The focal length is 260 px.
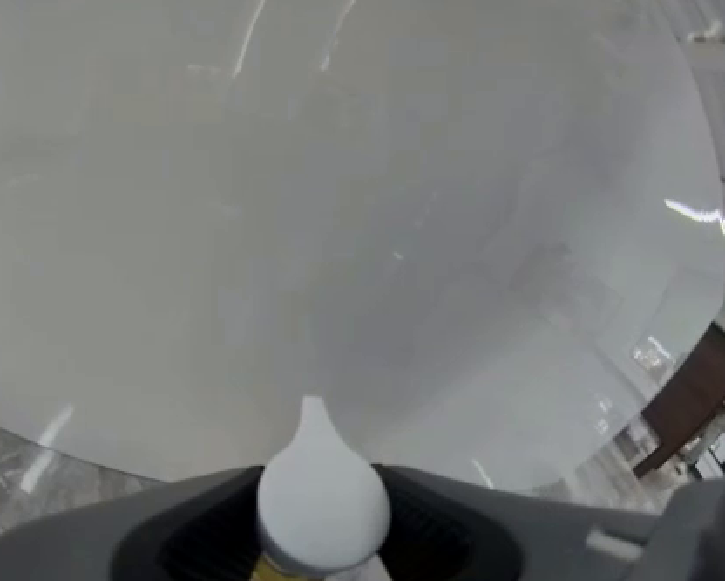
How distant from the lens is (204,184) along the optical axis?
1.851 ft

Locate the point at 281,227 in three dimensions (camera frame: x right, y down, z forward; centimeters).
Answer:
(-20.0, -16.4, 65.4)

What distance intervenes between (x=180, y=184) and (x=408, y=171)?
578mm

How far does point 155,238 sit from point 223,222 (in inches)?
6.52

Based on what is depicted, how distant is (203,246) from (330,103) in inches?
18.64

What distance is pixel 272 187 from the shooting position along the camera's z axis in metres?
0.638

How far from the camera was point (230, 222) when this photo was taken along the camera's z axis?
59.7 cm

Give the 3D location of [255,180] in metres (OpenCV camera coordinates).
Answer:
(-0.256, -0.284, 0.620)

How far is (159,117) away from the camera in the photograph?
0.493 metres

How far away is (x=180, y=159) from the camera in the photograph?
53.5 cm

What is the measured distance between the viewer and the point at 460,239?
2.447 ft

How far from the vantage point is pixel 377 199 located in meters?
0.718

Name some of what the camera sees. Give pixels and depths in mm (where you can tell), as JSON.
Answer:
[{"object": "cap", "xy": [321, 501]}, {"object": "tub wall", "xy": [276, 215], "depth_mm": 648}]

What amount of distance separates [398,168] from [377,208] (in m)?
0.124

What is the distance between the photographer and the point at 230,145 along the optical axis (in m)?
0.583
